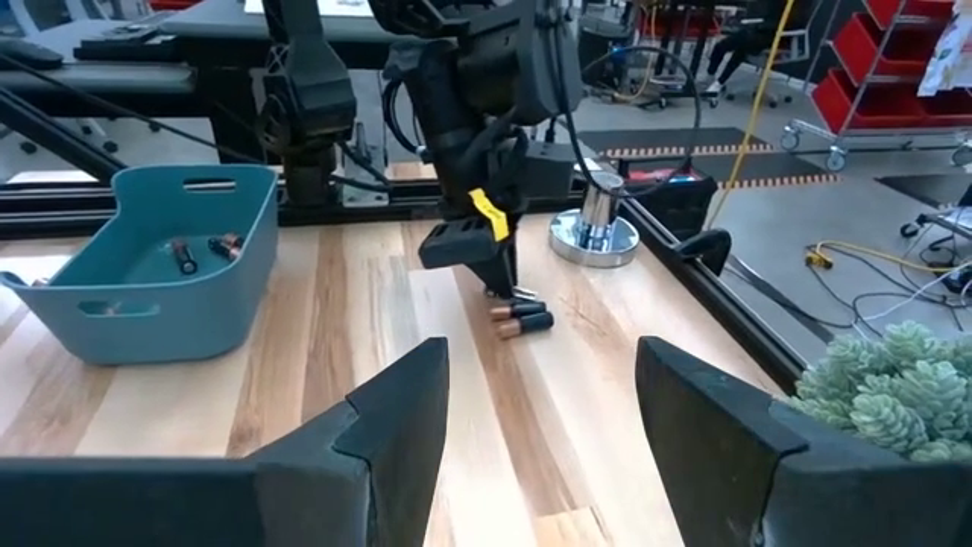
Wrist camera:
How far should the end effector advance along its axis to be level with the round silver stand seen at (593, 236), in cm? 41.5 cm.
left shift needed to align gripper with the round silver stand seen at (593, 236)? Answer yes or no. No.
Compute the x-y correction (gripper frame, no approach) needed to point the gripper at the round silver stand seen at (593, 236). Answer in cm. 9.6 cm right and 9.0 cm down.
